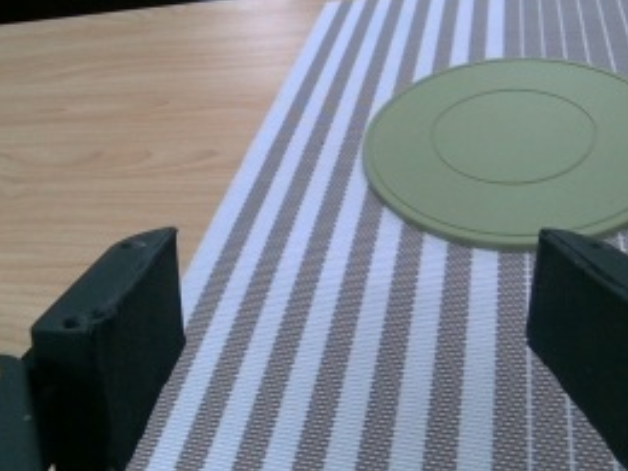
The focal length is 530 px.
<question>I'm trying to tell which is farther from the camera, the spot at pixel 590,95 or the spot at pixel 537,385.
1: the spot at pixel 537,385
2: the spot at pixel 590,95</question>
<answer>2: the spot at pixel 590,95</answer>
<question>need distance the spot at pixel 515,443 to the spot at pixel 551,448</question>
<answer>1.1 cm</answer>
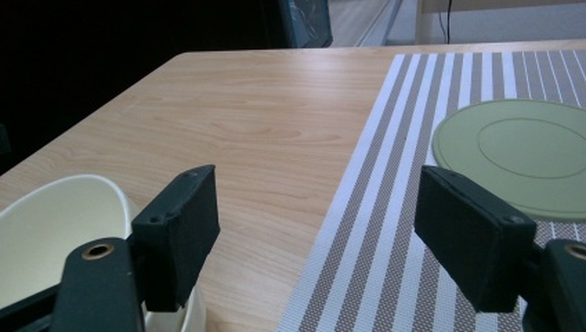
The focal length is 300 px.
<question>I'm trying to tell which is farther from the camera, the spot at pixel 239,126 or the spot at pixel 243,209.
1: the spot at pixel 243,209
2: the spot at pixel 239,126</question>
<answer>2: the spot at pixel 239,126</answer>
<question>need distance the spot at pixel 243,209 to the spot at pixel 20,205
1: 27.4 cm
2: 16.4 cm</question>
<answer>2: 16.4 cm</answer>
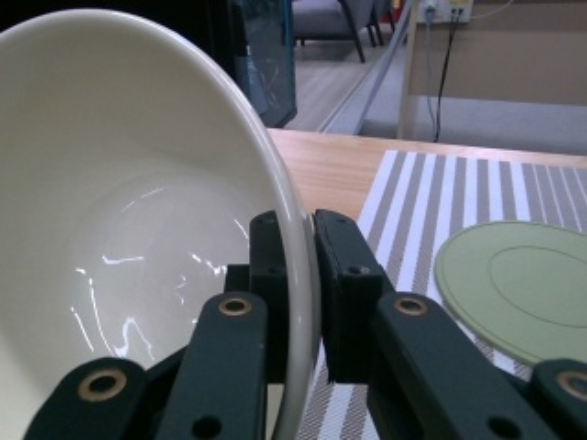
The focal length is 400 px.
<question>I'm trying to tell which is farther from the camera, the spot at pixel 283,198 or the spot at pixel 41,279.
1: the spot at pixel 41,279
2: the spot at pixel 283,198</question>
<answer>1: the spot at pixel 41,279</answer>
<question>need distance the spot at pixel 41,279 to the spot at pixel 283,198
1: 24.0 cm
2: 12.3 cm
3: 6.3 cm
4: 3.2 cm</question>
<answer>2: 12.3 cm</answer>
